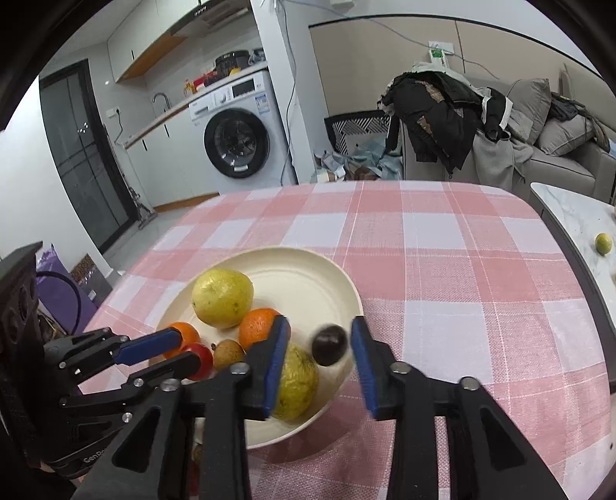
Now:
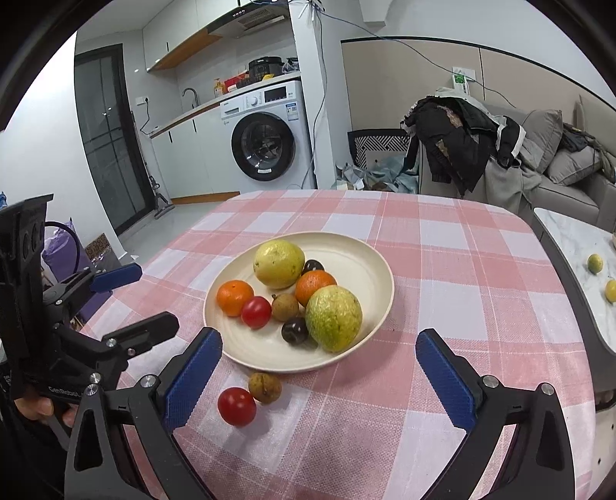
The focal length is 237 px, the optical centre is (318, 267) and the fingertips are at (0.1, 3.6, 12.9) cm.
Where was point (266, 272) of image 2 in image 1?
[204, 314]
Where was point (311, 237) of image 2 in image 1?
[266, 255]
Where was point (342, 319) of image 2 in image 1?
[284, 392]
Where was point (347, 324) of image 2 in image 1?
[292, 396]
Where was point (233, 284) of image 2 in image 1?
[176, 327]
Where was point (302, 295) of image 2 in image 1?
[243, 343]
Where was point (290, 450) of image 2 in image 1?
out of view
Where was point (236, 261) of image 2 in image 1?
[186, 291]
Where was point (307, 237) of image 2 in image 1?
[262, 254]
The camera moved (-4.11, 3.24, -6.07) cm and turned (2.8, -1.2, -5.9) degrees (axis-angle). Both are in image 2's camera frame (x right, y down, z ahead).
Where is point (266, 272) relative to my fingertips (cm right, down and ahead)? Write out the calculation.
Same point in image 1: (204, 314)
Lens distortion: too large to triangulate
Estimated depth ~ 24.0 cm
Right of the camera = (x - centre x) * depth / focal length = (266 - 318) * 24.0 / 237 = -5.3 cm
Down from the camera = (y - centre y) * depth / focal length = (272 - 267) * 24.0 / 237 = 0.5 cm
From the fingertips = (right, down, depth) - fingertips = (-5.3, 0.5, 24.0) - (0.1, 3.6, 12.9) = (-5.4, -3.1, 11.1) cm
Between the fingers? no
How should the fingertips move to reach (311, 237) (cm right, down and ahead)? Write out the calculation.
Same point in image 1: (266, 255)
Lens distortion: small
With the camera's turn undone = (266, 255) rotated by (-2.8, 1.2, 5.9) degrees = (272, 262)
Shift in x = 272 - 311 = -39 px
Pixels from centre = 272 - 318 = -46 px
Depth = (focal length * move right - pixels from centre * move ahead) / shift = (237 * (-4.11) - (-46) * (-6.07)) / (-39) = (-974.07 - 279.22) / (-39) = -1253.29 / (-39) = 32.1 cm
Right of the camera = (x - centre x) * depth / focal length = (311 - 318) * 32.1 / 237 = -0.9 cm
Down from the camera = (y - centre y) * depth / focal length = (237 - 267) * 32.1 / 237 = -4.1 cm
From the fingertips = (right, down, depth) - fingertips = (-0.9, -4.1, 32.1) - (0.1, 3.6, 12.9) = (-1.0, -7.7, 19.2) cm
Between the fingers? no
